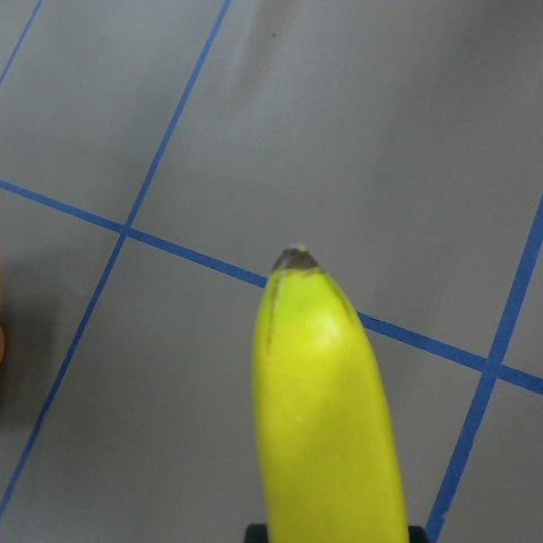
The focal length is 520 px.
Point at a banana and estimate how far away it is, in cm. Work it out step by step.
Position in the image: (326, 446)
Edge pixels: (254, 407), (382, 390)
Size in the image = sqrt((382 - 254)^2 + (407 - 390)^2) = 129 px
Physical size: about 3.3 cm
Distance from the camera = focal length * physical size / size in the image = 520 * 3.3 / 129 = 13.3 cm
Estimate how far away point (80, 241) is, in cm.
60.7
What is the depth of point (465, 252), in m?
0.393
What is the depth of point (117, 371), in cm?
52.5
